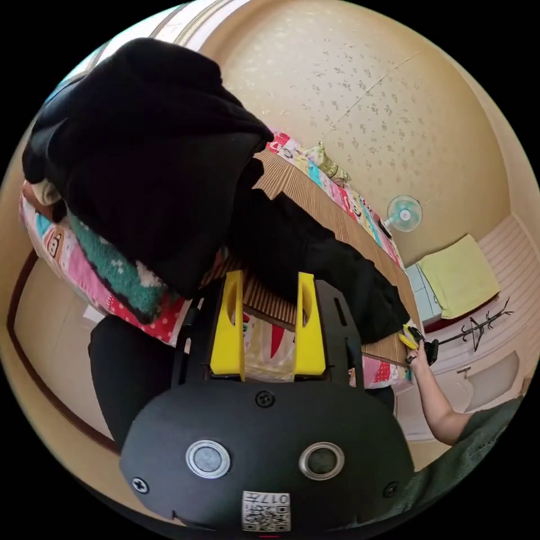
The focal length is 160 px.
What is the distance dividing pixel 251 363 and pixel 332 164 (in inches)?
68.30

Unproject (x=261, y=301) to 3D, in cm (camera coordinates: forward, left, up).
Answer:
(32.9, 2.4, -5.5)

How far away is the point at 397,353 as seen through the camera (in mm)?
603

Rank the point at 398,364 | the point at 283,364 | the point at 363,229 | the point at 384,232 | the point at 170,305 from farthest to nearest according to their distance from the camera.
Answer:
the point at 384,232, the point at 363,229, the point at 398,364, the point at 283,364, the point at 170,305

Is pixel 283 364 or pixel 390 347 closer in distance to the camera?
pixel 283 364

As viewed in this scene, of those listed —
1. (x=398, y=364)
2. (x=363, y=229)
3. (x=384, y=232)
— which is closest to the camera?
(x=398, y=364)

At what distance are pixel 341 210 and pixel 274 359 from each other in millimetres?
1070

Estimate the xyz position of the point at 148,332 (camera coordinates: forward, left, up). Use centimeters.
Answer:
(21.3, 21.5, -9.8)

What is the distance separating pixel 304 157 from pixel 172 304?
1.549 meters

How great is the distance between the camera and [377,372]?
483 mm

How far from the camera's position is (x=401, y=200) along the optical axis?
1.309 metres

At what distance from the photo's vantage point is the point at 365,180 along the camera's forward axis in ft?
4.833

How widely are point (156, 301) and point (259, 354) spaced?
21.6cm

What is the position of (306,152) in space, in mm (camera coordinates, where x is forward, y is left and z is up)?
(1235, -324, 1175)

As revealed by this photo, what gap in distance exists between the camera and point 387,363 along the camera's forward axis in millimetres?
531

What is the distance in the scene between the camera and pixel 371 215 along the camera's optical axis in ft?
5.234

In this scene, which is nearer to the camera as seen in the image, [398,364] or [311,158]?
[398,364]

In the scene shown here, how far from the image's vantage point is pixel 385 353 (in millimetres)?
542

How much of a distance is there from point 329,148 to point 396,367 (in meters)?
1.960

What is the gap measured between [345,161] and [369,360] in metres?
1.867

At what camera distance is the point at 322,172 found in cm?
126.0

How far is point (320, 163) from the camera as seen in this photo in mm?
1237

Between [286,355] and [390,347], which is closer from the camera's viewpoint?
[286,355]
